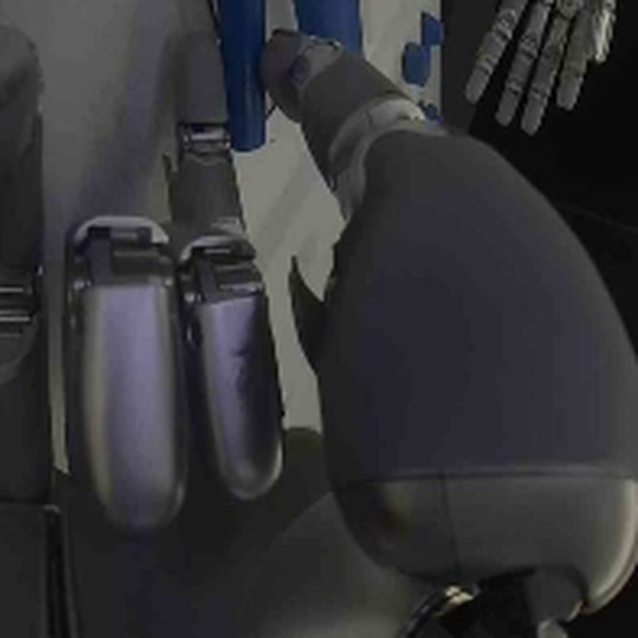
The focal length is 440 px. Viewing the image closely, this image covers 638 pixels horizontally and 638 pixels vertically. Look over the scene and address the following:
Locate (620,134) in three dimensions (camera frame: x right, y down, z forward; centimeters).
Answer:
(58.2, -24.5, 69.1)

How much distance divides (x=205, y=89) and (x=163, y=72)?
0.016 metres

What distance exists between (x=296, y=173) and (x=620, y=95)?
2.503ft

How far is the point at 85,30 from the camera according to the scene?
0.093 m

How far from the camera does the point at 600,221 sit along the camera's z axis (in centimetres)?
81.8

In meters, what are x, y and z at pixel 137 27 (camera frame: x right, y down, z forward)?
(-0.053, -0.066, 0.106)

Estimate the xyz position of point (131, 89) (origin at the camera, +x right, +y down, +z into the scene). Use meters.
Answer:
(-0.056, -0.053, 0.113)

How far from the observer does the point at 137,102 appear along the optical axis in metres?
0.117

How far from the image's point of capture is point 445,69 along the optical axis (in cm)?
41.0

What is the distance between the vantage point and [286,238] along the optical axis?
0.670ft

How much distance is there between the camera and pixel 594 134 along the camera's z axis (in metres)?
0.720

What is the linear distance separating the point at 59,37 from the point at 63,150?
0.025 metres

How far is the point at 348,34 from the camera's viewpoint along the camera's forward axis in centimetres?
14.6

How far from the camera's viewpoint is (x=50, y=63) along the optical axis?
0.088 meters

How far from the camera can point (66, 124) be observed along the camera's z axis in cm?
9.9

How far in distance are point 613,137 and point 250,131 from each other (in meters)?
0.844
